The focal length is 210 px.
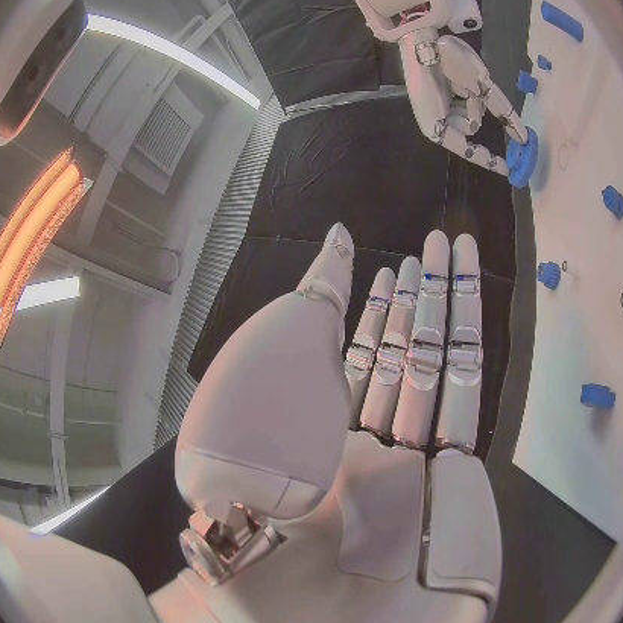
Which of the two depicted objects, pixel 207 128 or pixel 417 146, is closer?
pixel 417 146

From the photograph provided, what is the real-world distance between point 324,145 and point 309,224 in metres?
0.424

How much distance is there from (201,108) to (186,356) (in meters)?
1.972

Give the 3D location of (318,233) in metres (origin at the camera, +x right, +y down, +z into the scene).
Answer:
(0.030, -0.284, 0.905)

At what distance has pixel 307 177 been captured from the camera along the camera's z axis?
100.9 cm

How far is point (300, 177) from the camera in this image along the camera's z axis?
40.78 inches

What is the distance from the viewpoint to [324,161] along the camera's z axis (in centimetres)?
97.5

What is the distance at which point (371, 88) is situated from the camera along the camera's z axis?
35.75 inches

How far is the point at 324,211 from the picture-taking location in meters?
0.910

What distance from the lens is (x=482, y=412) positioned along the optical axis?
46.8cm

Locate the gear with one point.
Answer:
[520,160]

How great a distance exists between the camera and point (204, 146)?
5.355ft

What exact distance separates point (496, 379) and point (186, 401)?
154.3 centimetres

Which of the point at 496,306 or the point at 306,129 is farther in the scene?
the point at 306,129

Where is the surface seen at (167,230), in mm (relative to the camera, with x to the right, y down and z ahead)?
(-1309, -589, 1559)

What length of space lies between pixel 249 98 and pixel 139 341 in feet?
6.376

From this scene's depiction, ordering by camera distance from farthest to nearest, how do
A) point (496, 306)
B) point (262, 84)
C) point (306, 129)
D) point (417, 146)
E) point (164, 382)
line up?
point (262, 84)
point (164, 382)
point (306, 129)
point (417, 146)
point (496, 306)

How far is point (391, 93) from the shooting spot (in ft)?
2.879
